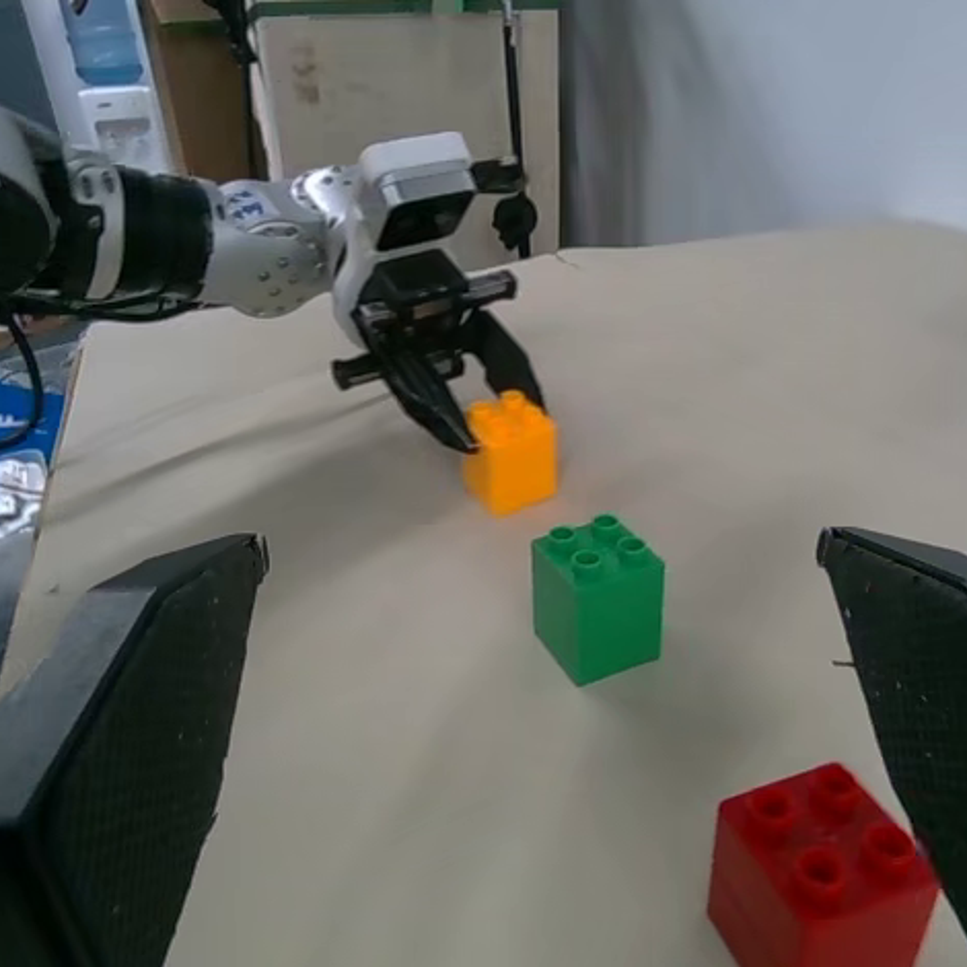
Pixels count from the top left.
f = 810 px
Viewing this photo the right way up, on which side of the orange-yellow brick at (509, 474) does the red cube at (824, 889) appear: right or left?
right
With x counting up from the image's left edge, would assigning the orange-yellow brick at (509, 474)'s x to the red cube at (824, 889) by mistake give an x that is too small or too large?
too small
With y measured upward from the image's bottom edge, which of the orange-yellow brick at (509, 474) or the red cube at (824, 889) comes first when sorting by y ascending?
the red cube
